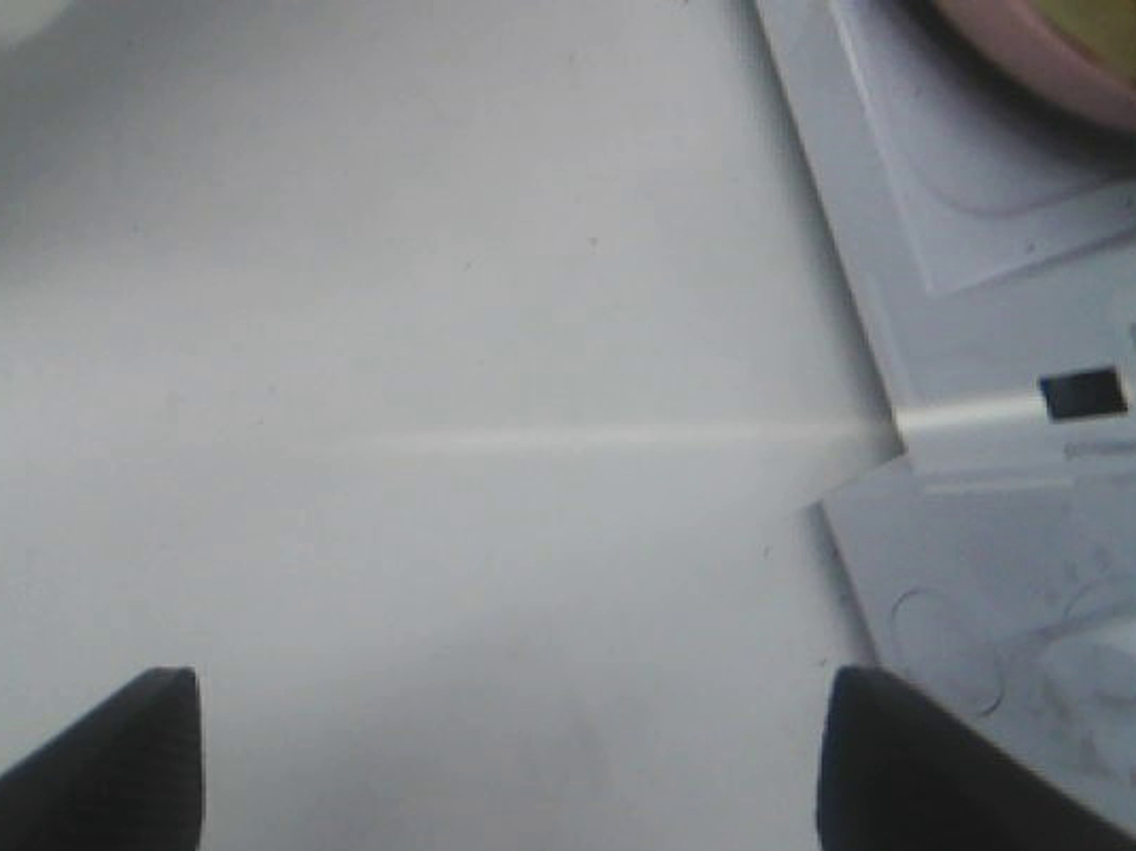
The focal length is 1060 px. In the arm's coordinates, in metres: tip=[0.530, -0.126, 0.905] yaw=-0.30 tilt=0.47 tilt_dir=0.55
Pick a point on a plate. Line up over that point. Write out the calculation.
Plate: pixel (1060, 60)
Going straight down, the gripper lands at: (302, 579)
Offset right in the picture: about 0.167 m
Offset up in the picture: about 0.128 m
Picture right, in the arm's axes = (cos(yaw), sin(yaw)) = (cos(-0.30), sin(-0.30)) = (0.955, -0.296)
Picture up, in the arm's axes = (-sin(yaw), cos(yaw)) = (0.296, 0.955)
Move = offset right * picture right + offset up * picture up = 0.167 * (0.955, -0.296) + 0.128 * (0.296, 0.955) = (0.197, 0.073) m
Goal = tip + move = (0.530, -0.126) + (0.197, 0.073) = (0.727, -0.053) m
Length of the move = sqrt(0.197^2 + 0.073^2) = 0.210 m
Lined up to begin with (within 0.02 m)? 0.210 >= 0.02, so no
